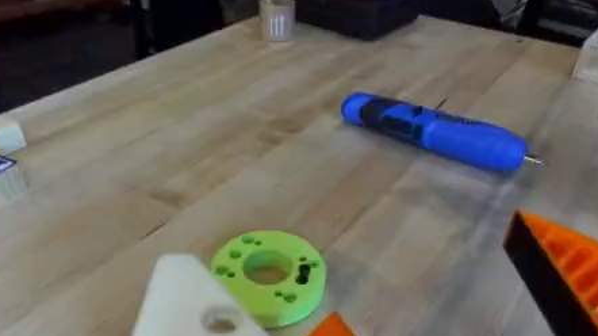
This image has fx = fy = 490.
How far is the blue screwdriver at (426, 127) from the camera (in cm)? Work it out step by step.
Actual size: about 22.9 cm
Opposite edges: (344, 102), (543, 163)
Size in pixels = sqrt((543 - 344)^2 + (163 - 102)^2) = 208 px
Depth = focal length * actual size / size in pixels = 490 * 22.9 / 208 = 53.9 cm
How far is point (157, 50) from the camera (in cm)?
255.6
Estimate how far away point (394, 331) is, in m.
0.36
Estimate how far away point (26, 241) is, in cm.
42.5
